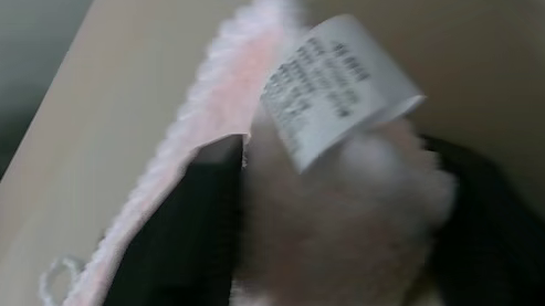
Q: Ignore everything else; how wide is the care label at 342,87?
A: Approximately 2.4 centimeters.
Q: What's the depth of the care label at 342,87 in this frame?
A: It's 7.3 centimeters away.
